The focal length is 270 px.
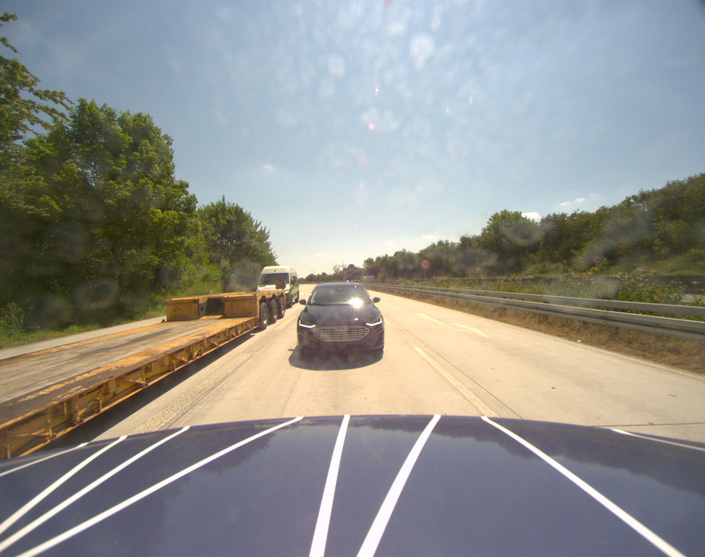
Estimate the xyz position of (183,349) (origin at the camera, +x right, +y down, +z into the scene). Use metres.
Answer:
(-3.00, 1.26, 4.64)

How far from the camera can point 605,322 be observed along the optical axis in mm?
5851

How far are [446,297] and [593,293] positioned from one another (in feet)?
24.7

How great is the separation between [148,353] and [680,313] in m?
10.4

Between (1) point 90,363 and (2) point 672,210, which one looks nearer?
(1) point 90,363

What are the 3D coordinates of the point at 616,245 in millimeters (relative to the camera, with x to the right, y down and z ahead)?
(21801, -2709, 22588)

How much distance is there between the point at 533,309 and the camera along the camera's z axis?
318 inches

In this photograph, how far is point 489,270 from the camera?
37.3 meters

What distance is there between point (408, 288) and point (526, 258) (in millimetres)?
17827

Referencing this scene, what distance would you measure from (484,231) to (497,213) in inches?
116

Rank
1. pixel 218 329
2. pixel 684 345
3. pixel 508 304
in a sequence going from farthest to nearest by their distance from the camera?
pixel 508 304, pixel 218 329, pixel 684 345

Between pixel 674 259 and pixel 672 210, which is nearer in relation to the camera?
pixel 674 259

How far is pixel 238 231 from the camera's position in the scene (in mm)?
35130

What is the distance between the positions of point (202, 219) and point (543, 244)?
4328 centimetres

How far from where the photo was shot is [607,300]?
6.99 m

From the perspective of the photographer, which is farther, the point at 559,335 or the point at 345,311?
the point at 559,335

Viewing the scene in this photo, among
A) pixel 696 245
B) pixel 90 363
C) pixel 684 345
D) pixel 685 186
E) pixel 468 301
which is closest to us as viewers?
pixel 90 363

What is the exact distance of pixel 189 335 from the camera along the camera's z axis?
240 inches

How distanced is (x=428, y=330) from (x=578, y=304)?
3.80 meters

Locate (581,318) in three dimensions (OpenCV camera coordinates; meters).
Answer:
(5.44, 0.96, 6.48)

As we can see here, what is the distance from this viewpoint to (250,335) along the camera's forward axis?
7.28 meters

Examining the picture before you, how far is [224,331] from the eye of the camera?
20.6 feet

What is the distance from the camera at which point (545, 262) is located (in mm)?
28445
